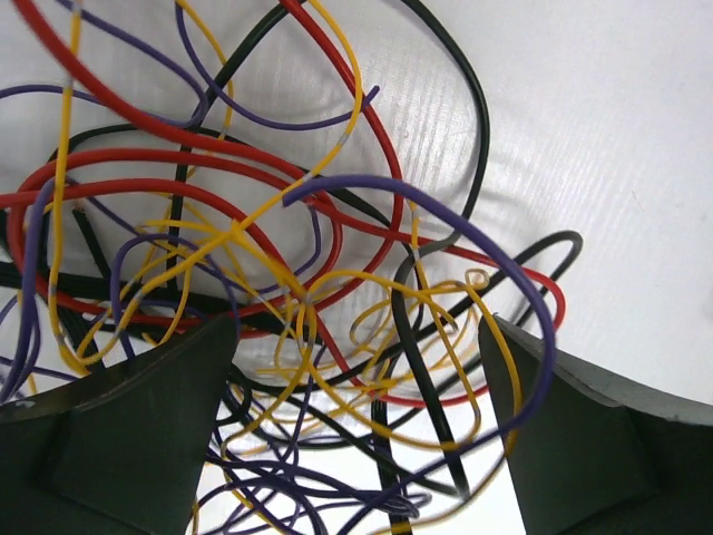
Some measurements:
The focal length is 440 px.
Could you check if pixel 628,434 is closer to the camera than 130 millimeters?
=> Yes
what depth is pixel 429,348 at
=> Around 183 millimeters.
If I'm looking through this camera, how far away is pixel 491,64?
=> Estimated at 143 millimeters.
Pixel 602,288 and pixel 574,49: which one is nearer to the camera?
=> I'd say pixel 574,49.
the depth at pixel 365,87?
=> Roughly 139 millimeters.
